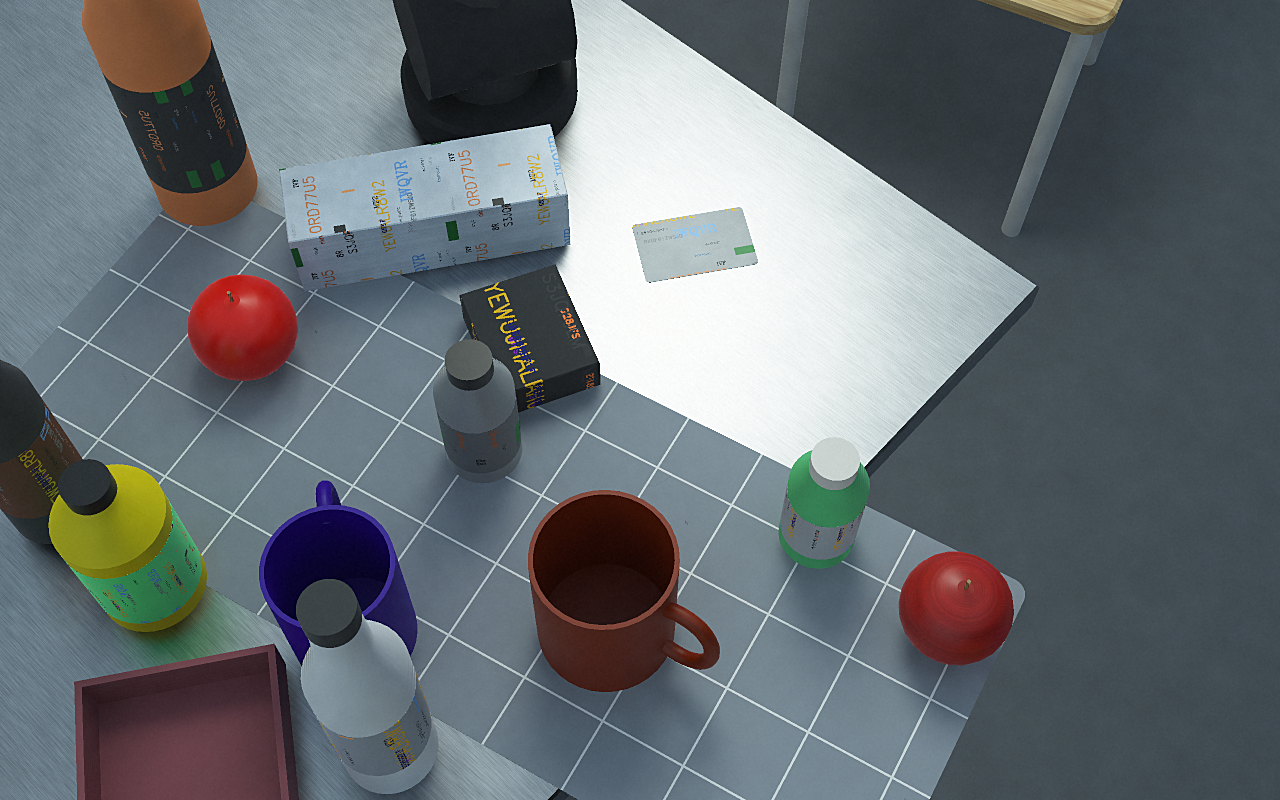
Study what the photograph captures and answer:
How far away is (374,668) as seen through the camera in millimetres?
798

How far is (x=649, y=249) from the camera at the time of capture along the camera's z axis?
113.9 cm

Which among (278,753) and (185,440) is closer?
(278,753)

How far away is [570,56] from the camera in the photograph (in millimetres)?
1136

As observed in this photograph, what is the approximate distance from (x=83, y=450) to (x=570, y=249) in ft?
1.23

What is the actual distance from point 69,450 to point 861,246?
577 mm

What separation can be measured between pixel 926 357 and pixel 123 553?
56.1 centimetres

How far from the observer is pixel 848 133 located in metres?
2.40

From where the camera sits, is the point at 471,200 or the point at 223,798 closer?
the point at 223,798

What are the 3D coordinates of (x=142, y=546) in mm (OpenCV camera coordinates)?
(-295, 87, 902)

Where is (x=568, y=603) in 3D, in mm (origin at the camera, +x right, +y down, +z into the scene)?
(-47, 133, 994)

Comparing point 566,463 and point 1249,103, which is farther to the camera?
point 1249,103

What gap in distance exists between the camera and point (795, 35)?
2.16 m

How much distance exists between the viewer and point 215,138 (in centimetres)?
108.0

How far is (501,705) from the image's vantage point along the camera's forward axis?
0.96 m

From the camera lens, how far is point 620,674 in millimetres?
943

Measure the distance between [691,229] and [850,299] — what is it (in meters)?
0.13
